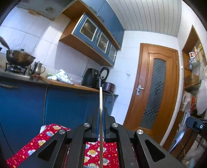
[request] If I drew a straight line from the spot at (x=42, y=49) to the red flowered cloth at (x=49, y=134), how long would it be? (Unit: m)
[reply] 0.915 m
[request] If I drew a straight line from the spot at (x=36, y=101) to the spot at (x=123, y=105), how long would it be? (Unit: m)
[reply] 1.333 m
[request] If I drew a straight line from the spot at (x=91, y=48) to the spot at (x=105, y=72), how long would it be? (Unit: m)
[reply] 0.639 m
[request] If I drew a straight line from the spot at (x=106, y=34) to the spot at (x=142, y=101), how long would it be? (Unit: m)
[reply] 1.280 m
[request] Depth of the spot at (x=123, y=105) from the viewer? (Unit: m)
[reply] 1.415 m
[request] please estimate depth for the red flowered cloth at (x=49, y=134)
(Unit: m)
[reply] 0.247 m
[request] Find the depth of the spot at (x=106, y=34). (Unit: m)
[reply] 1.112 m
